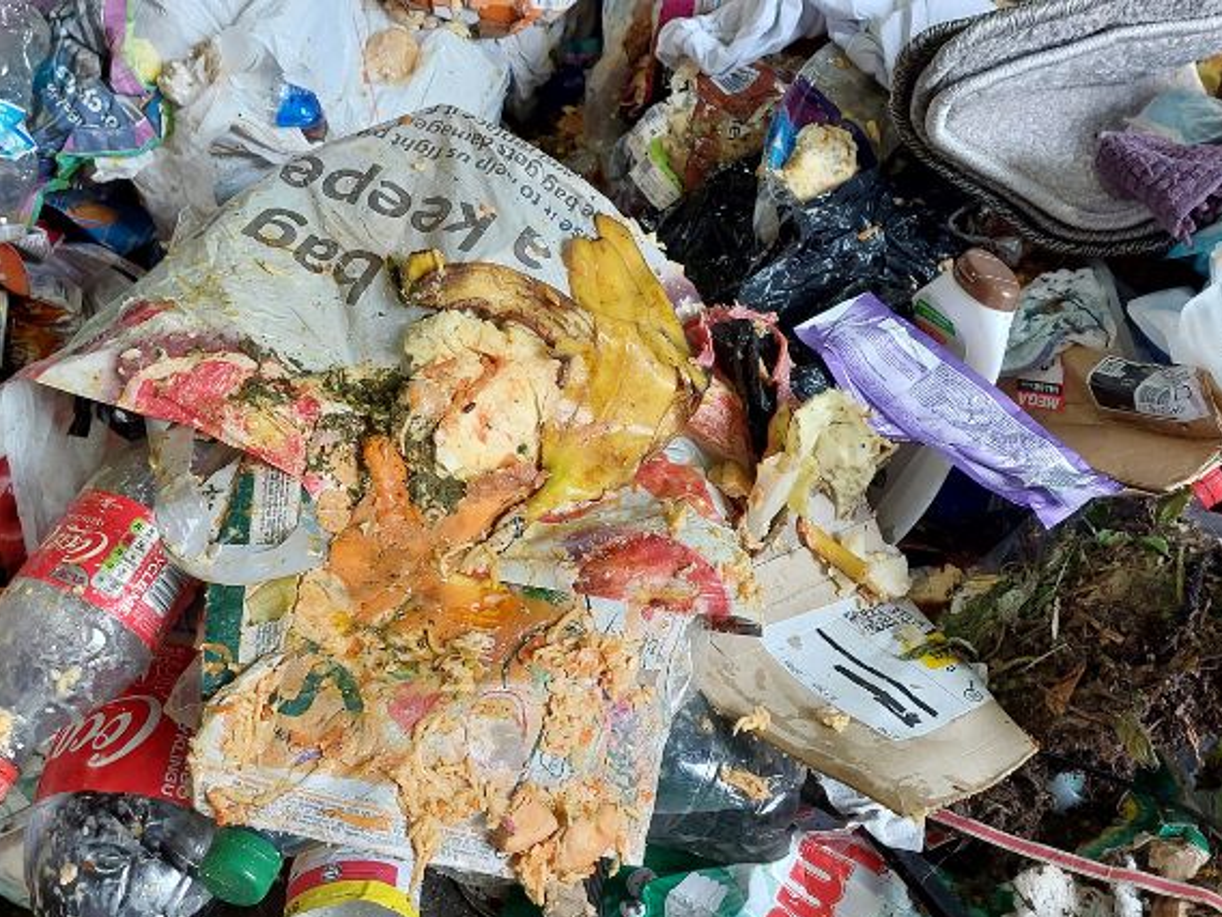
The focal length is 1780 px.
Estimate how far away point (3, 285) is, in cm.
87.7
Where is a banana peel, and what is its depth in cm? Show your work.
Position in the image: (597, 351)
Endpoints: (435, 252), (655, 448)
Size in pixels = √((655 − 435)² + (448 − 252)²) = 295 px
Actual size ≈ 12.2 cm
Depth = focal length × actual size / size in pixels = 1780 × 12.2 / 295 = 73.6 cm
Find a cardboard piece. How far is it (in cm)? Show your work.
Position in the image: (859, 741)
Endpoints: (713, 633), (984, 788)
Size in pixels = √((984 − 713)² + (788 − 633)²) = 312 px
Actual size ≈ 13.0 cm
Depth = focal length × actual size / size in pixels = 1780 × 13.0 / 312 = 74.2 cm
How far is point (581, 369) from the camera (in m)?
0.73
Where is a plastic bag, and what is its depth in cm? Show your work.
Position in the image: (252, 78)
Endpoints: (110, 173), (476, 44)
Size in pixels = √((476 − 110)² + (173 − 44)²) = 388 px
Actual size ≈ 19.1 cm
Depth = focal length × actual size / size in pixels = 1780 × 19.1 / 388 = 87.6 cm
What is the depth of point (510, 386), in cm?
70.9
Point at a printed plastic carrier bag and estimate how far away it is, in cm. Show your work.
Position in the image: (315, 280)
Endpoints: (11, 461), (547, 158)
Size in pixels = √((547 − 11)² + (461 − 158)²) = 616 px
Actual size ≈ 25.1 cm
Depth = focal length × actual size / size in pixels = 1780 × 25.1 / 616 = 72.5 cm
